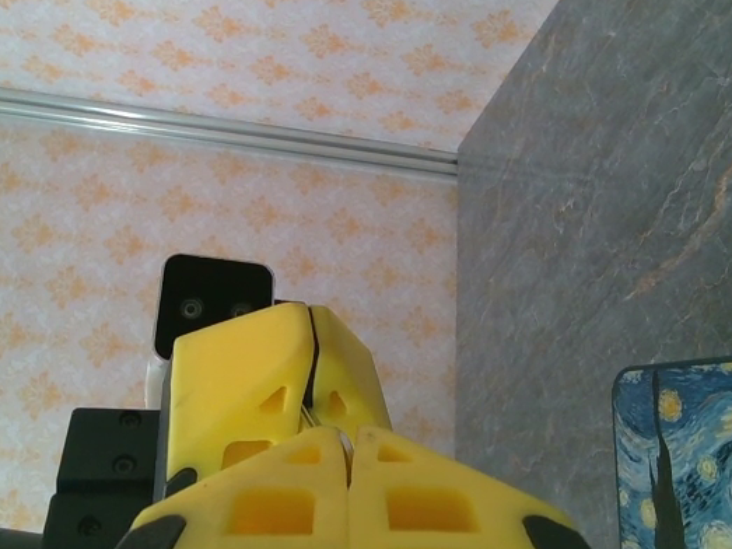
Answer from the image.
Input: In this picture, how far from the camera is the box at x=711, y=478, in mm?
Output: 202mm
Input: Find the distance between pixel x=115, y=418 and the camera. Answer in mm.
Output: 165mm
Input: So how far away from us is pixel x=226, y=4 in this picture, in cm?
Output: 59cm
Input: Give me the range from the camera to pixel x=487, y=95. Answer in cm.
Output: 71cm
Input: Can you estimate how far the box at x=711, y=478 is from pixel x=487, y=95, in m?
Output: 0.60m
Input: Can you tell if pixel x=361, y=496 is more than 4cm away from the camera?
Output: Yes
